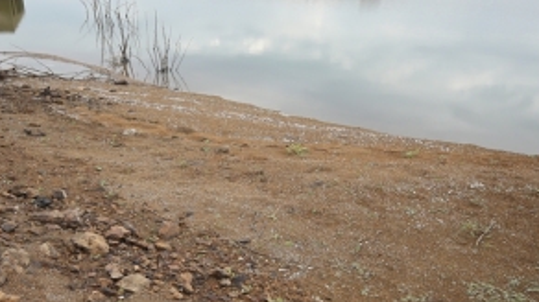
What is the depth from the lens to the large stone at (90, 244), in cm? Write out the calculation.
Edges: (72, 237), (110, 249)
Real span parallel to the image plane ≈ 31.2 cm
Span in pixels = sqrt((110 - 72)^2 + (249 - 237)^2) = 40 px
Focal length ≈ 510 px
Depth = focal length * real span / span in pixels = 510 * 31.2 / 40 = 397.8 cm
